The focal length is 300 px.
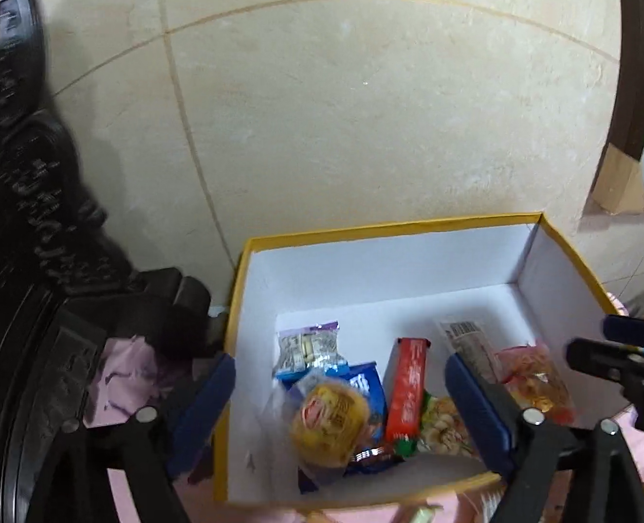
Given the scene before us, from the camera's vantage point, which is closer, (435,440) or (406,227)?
(435,440)

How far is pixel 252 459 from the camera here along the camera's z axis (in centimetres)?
18.1

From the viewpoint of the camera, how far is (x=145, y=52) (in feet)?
0.581

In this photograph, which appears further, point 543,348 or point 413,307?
point 413,307

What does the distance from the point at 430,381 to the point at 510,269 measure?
177 mm

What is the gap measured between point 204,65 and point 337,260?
0.223 meters

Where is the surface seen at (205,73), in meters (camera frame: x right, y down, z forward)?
(-0.099, -0.157, 0.201)

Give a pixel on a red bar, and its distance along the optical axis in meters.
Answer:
(407, 387), 0.246 meters

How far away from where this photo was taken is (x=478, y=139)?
9.64 inches

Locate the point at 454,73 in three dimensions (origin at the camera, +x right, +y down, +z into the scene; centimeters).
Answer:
(11.2, -16.5, 20.3)

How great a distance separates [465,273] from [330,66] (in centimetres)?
26.3

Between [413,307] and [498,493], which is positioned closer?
[498,493]

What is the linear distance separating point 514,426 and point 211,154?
28.7cm

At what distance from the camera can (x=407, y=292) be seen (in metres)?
0.339

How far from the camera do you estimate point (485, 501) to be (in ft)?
0.552

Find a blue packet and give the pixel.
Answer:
(363,387)

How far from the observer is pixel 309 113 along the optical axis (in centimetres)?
23.3

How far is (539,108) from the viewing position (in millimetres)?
214

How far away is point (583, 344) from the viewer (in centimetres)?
10.8
